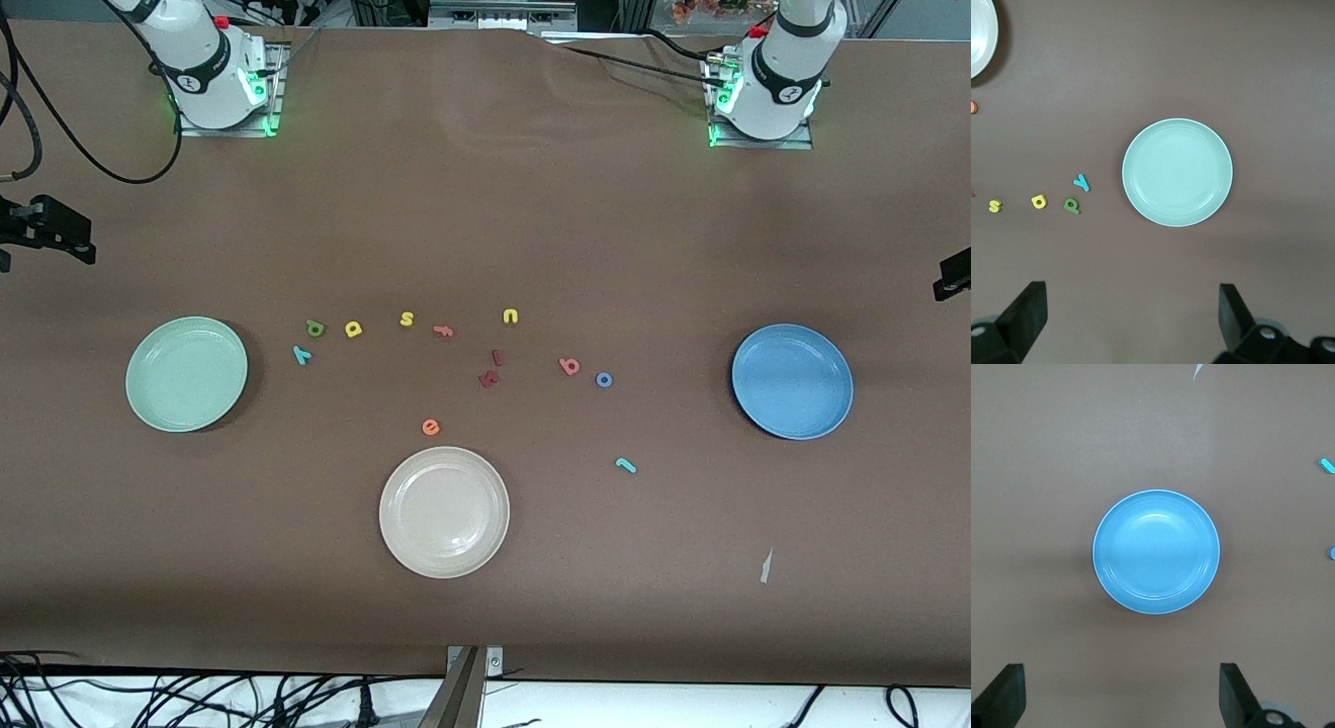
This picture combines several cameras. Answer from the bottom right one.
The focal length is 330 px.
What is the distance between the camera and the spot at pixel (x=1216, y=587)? I'd estimate 22 in.
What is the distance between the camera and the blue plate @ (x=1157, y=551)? I'd estimate 21 in.
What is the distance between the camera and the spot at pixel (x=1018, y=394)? I'd estimate 19 in.
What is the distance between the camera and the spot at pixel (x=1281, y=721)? I'd estimate 4 in.
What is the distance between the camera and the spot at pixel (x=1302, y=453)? I'd estimate 21 in.
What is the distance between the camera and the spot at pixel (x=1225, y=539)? I'd estimate 21 in.
